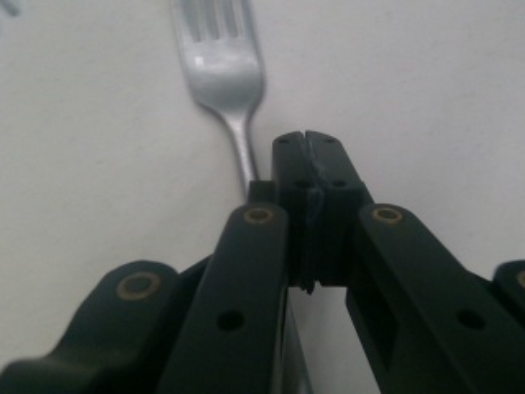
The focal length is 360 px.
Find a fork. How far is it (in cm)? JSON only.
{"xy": [217, 43], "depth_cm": 11.0}
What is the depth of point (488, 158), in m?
0.126
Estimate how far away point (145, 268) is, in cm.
6.8
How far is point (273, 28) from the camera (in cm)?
11.4
